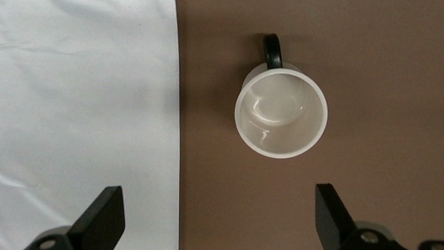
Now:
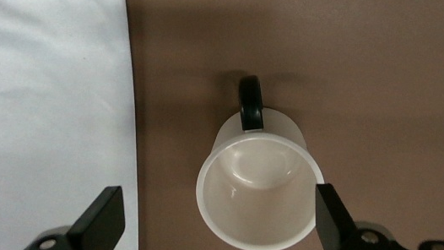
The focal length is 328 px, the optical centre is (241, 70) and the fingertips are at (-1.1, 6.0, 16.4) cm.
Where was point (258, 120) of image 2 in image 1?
[279, 62]
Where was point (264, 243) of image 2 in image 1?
[283, 152]
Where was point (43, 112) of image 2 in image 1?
[105, 68]
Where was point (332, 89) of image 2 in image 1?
[331, 46]
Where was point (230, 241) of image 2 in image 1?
[258, 150]
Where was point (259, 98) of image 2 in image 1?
[279, 48]
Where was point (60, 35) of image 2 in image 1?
[121, 7]
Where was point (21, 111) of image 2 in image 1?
[88, 68]
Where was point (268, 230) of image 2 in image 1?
[285, 145]
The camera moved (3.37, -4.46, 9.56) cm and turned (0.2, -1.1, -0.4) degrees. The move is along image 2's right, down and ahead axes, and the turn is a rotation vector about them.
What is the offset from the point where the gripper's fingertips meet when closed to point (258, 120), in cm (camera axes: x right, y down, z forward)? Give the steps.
Match in image 1: (279, 62)
Lens distortion: small
Corrected for the turn = (279, 62) rotated by (-0.2, 1.1, 0.4) degrees = (285, 63)
Disparity in y = 63 - 120 = -57 px
Pixels from centre = 63 - 70 = -7 px
Depth = (focal length · move down - pixels from centre · move ahead) / disparity = (328 · (-4.46) - (-7) · 9.56) / (-57) = (-1462.88 - (-66.92)) / (-57) = -1395.96 / (-57) = 24.5 cm
Right of the camera = (x - centre x) · depth / focal length = (258 - 241) · 24.5 / 328 = 1.3 cm
Down from the camera = (y - centre y) · depth / focal length = (120 - 70) · 24.5 / 328 = 3.7 cm
Offset = (right, down, depth) - fingertips = (1.3, 3.7, 24.5) - (-1.1, 6.0, 16.4) = (2.4, -2.3, 8.1) cm
Between the fingers? no
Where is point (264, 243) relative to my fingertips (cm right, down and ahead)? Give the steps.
Match in image 1: (283, 152)
Lens distortion: small
Corrected for the turn = (283, 152) rotated by (-0.2, 1.1, 0.4) degrees = (289, 154)
Disparity in y = 154 - 243 = -89 px
Pixels from centre = 154 - 70 = 84 px
Depth = (focal length · move down - pixels from centre · move ahead) / disparity = (328 · (-4.46) - 84 · 9.56) / (-89) = (-1462.88 - 803.04) / (-89) = -2265.92 / (-89) = 25.5 cm
Right of the camera = (x - centre x) · depth / focal length = (264 - 241) · 25.5 / 328 = 1.8 cm
Down from the camera = (y - centre y) · depth / focal length = (243 - 70) · 25.5 / 328 = 13.4 cm
Offset = (right, down, depth) - fingertips = (1.8, 13.4, 25.5) - (-1.1, 6.0, 16.4) = (2.9, 7.4, 9.1) cm
Between the fingers? no
